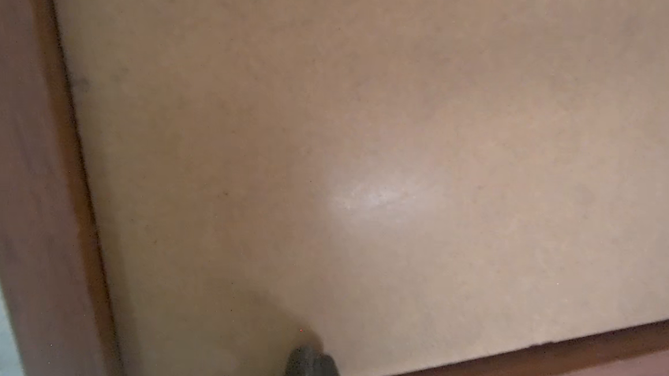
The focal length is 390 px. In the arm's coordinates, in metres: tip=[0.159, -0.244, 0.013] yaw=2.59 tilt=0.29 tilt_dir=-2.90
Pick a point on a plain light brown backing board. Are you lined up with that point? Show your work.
Plain light brown backing board: at (471, 33)
Spot straight below the gripper: (302, 357)
Offset right in the image ≈ 0.037 m
Offset up in the image ≈ 0.073 m
Image right, in the arm's axes = (cos(yaw), sin(yaw)) = (cos(2.59), sin(2.59)) = (-0.852, 0.524)
Image up, in the arm's axes = (-sin(yaw), cos(yaw)) = (-0.524, -0.852)
Move = offset right × image right + offset up × image up = 0.037 × (-0.852, 0.524) + 0.073 × (-0.524, -0.852) = (-0.070, -0.043) m
New position = tip + move = (0.159, -0.244) + (-0.070, -0.043) = (0.089, -0.287) m
Length of the move = √((-0.070)² + (-0.043)²) = 0.082 m
Lined up (within 0.02 m)? 0.082 ≥ 0.02, so no
